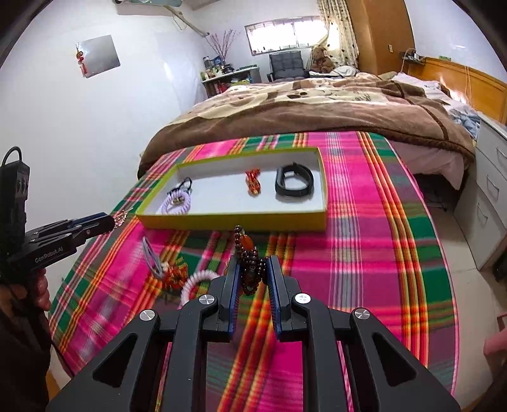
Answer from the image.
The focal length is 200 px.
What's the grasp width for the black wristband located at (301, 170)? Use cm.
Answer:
5.3 cm
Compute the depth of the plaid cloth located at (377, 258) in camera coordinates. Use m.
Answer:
0.167 m
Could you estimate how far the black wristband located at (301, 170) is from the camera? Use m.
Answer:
0.282 m
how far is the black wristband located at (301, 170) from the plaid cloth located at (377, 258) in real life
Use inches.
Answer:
6.6 in
